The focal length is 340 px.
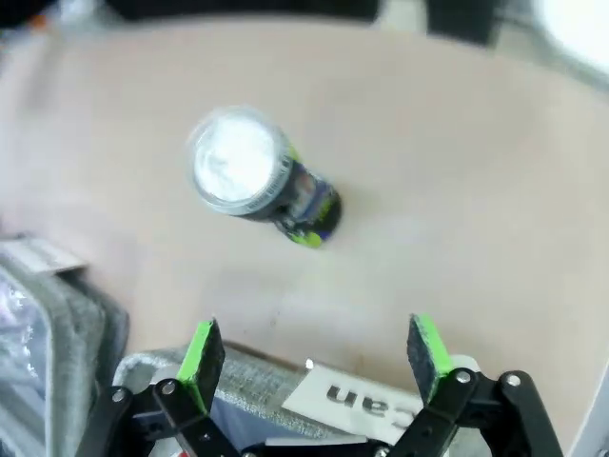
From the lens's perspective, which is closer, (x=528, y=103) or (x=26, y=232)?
(x=528, y=103)

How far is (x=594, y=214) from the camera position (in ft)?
0.749

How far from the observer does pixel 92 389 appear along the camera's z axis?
27.0cm

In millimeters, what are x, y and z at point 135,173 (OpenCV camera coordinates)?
(-191, -69, 352)

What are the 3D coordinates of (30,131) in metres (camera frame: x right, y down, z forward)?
(-0.483, -0.182, 0.449)

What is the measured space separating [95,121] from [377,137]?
373 millimetres

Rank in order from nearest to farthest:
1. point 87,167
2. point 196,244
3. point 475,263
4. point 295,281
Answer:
1. point 475,263
2. point 295,281
3. point 196,244
4. point 87,167

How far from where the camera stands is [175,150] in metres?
0.343

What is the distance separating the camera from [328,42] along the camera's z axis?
12.86 inches

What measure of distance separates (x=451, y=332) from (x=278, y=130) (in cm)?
19.6

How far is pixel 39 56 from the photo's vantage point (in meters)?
0.521

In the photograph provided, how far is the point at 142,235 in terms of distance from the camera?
33.2 centimetres

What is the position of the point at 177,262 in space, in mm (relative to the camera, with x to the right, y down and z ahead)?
(-123, 26, 315)

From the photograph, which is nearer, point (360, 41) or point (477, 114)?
point (477, 114)

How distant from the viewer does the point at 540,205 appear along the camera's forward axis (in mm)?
244

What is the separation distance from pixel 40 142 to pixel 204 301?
42.2 cm

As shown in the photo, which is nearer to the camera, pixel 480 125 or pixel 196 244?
pixel 480 125

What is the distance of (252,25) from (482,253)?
0.355m

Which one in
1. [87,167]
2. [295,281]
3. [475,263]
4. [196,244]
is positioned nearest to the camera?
[475,263]

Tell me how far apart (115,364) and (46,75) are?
1.871 ft

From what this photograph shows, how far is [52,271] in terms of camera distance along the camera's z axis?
0.946 feet

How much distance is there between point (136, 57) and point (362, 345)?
1.524 ft

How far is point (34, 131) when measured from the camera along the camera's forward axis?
1.459 feet
